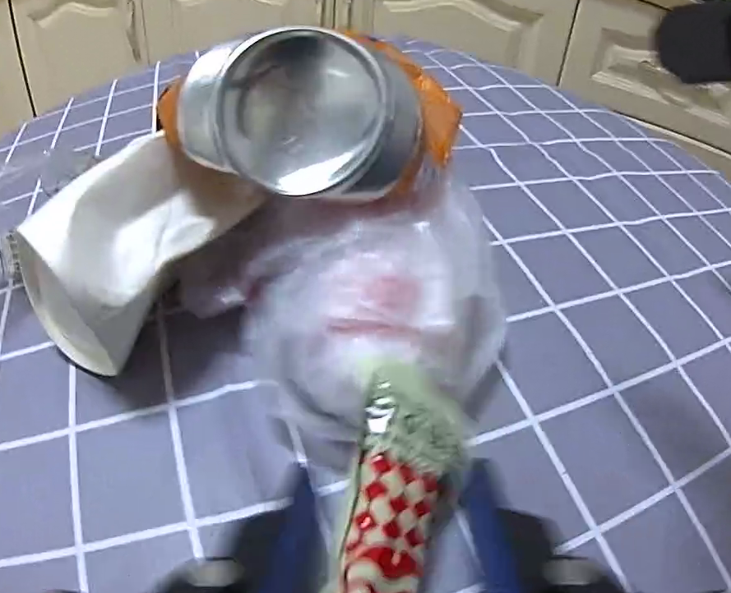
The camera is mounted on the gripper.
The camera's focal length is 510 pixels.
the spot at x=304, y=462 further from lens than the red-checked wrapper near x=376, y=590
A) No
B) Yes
B
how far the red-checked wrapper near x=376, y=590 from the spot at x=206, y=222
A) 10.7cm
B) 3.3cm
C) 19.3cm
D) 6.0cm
A
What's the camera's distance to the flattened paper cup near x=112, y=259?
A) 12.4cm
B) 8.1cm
A
